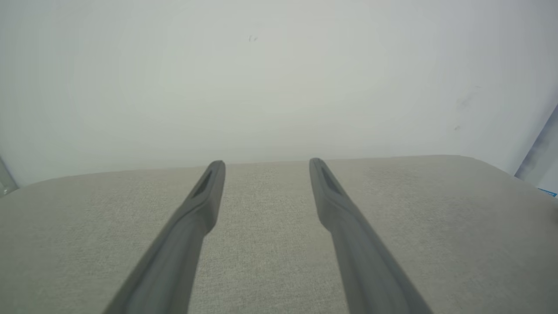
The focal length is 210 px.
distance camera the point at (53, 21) 0.416 m
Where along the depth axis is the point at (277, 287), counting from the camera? 0.224 m
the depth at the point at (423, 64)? 0.616 m
